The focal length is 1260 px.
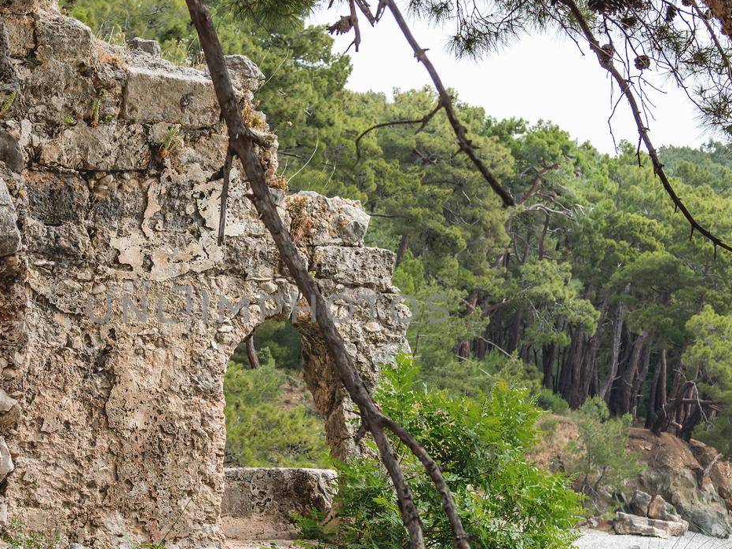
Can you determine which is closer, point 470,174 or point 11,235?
point 11,235

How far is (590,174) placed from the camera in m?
41.9

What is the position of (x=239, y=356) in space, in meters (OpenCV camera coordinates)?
(-2.45, 1.61, 24.37)

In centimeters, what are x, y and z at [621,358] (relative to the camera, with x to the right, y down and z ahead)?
(779, 258, 3917)

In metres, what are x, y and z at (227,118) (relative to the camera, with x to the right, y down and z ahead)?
(-0.39, -0.43, 3.49)

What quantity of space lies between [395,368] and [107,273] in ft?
6.30

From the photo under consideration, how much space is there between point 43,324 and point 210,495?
1603 millimetres

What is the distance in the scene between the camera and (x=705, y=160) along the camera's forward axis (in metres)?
53.5

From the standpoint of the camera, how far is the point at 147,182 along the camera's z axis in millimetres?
8039

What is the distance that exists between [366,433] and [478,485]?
3052 millimetres

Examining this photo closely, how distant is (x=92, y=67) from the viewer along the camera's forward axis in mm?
7831

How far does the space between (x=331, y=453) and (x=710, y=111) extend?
440cm

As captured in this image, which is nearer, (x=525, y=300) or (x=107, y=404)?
(x=107, y=404)

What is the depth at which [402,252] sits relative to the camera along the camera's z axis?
31051 millimetres

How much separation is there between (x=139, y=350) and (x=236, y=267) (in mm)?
1012

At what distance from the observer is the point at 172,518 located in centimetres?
802

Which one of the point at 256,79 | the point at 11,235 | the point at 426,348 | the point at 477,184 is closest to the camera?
the point at 11,235

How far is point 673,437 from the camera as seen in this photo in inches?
1442

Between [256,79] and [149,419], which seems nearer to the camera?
[149,419]

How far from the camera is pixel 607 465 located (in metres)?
32.5

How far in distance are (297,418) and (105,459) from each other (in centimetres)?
1236

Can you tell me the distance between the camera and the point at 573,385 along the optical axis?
126 ft

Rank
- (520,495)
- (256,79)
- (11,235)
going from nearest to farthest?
(11,235) < (520,495) < (256,79)
